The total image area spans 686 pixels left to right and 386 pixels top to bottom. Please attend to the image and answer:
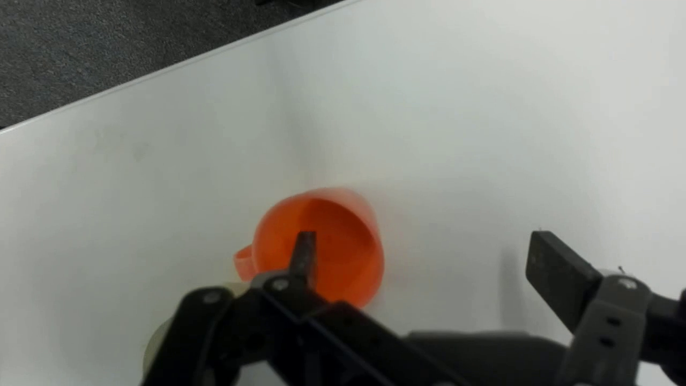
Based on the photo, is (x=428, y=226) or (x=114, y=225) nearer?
(x=428, y=226)

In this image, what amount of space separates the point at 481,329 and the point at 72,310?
0.838 ft

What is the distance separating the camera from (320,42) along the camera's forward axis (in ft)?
0.596

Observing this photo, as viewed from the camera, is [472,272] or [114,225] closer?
[472,272]

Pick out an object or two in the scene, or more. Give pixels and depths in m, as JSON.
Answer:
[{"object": "smooth white tabletop", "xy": [455, 108], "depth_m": 0.179}, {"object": "orange-red plastic cup", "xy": [343, 252], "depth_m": 0.204}]

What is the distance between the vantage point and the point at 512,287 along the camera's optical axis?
195 millimetres

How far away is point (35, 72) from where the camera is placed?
1108mm

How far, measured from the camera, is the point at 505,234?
19.0cm

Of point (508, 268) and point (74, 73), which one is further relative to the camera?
point (74, 73)

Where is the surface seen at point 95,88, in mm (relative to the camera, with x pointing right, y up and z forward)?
(-688, 290, 1087)

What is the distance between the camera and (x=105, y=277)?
0.806ft

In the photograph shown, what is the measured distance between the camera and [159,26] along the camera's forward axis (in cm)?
100.1

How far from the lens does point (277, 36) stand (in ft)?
0.605

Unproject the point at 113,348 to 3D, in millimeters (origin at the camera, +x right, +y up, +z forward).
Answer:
(-151, -102, 259)

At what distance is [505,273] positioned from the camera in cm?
19.4

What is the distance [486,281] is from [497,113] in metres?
0.083

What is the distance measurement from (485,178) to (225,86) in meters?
0.134

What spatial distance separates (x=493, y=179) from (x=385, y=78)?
69mm
